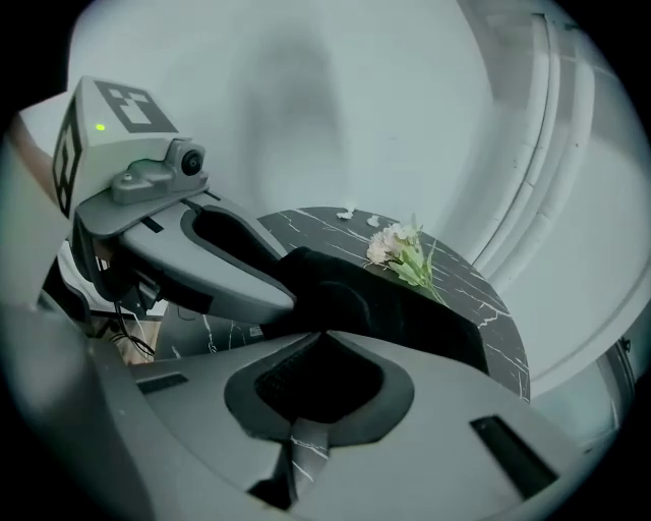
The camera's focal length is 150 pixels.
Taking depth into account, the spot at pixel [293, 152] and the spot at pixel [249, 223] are 412 millimetres apart.
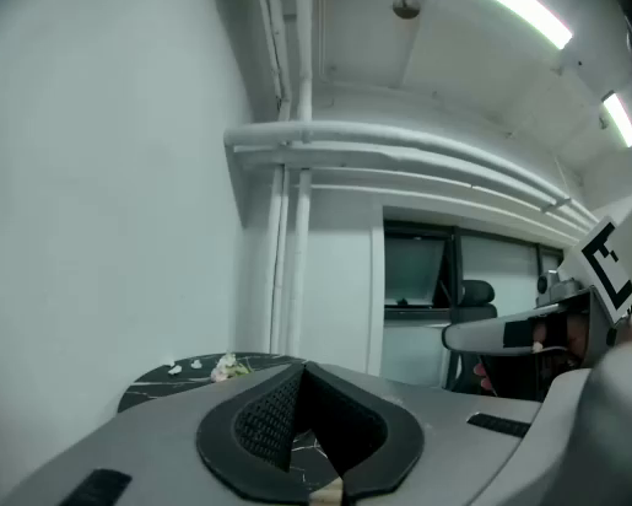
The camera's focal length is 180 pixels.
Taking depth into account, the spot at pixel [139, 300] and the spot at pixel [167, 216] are 353 millimetres apart.
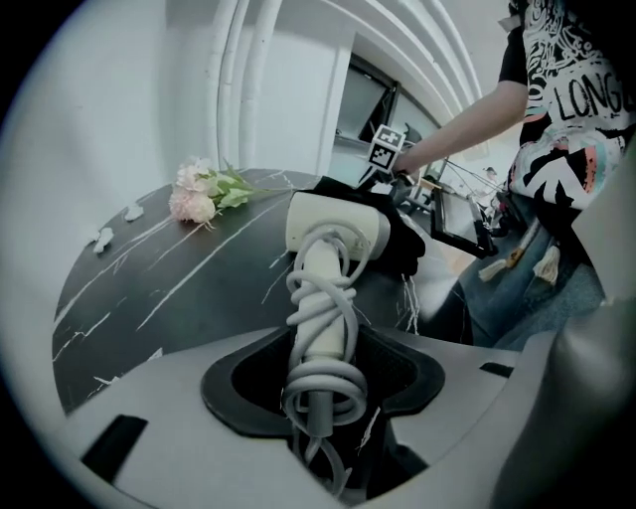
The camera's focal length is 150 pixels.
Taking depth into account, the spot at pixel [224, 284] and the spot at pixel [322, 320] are 118 millimetres apart.
